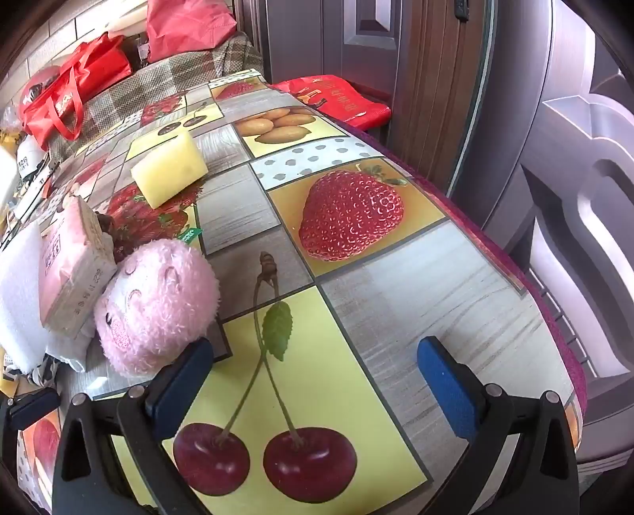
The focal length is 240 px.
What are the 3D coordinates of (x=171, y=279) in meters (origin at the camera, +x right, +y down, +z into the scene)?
(-0.055, 0.004, 0.082)

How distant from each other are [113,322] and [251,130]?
0.229 metres

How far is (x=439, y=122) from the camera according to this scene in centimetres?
25.0

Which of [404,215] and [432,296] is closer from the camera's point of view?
[432,296]

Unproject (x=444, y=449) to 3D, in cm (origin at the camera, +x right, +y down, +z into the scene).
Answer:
(5.7, 7.9, 7.3)

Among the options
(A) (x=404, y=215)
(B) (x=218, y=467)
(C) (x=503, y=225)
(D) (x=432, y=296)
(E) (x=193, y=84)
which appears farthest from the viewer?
(E) (x=193, y=84)

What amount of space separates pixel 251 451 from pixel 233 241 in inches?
4.54

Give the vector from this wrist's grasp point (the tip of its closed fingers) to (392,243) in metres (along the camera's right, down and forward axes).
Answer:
(0.042, -0.051, 0.004)

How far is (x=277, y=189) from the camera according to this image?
0.541ft

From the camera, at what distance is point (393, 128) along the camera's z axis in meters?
0.483

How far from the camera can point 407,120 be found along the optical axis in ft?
0.969

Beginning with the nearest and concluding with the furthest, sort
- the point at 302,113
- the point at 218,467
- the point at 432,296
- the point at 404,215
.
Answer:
the point at 218,467, the point at 432,296, the point at 404,215, the point at 302,113

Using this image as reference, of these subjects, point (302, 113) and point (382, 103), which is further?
point (382, 103)

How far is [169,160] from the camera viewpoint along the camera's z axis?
14.2cm

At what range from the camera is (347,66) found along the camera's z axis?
49.7 cm

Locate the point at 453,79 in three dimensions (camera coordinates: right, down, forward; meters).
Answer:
(0.168, -0.229, 0.192)

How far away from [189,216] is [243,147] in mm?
94

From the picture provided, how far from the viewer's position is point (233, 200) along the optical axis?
16.3 centimetres

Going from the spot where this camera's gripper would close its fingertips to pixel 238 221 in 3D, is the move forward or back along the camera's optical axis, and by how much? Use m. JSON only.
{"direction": "forward", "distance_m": 0.022}

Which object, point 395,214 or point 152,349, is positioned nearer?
point 152,349

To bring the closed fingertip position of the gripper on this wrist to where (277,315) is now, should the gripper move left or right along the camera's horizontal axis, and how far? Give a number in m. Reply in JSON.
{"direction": "left", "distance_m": 0.019}

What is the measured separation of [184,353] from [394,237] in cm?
12.2

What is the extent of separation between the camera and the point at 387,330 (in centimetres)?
10.8

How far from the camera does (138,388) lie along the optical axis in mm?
63

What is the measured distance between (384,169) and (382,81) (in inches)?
18.01

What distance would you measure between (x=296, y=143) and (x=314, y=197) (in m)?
0.080

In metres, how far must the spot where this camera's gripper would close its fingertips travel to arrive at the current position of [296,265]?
0.040
